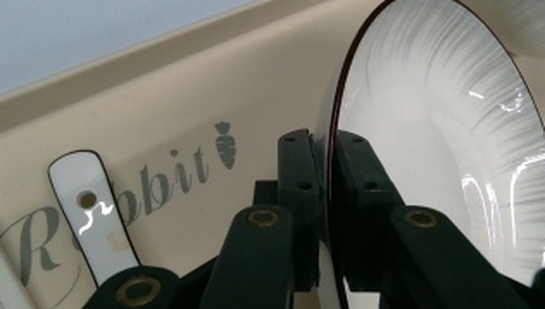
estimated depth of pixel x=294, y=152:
105 millimetres
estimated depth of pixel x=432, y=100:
188 millimetres
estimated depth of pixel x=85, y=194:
138 millimetres
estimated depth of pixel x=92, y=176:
139 millimetres
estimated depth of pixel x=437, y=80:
185 millimetres
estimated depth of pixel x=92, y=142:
142 millimetres
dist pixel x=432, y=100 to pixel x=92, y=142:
157 millimetres
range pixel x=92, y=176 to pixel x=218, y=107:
55 millimetres
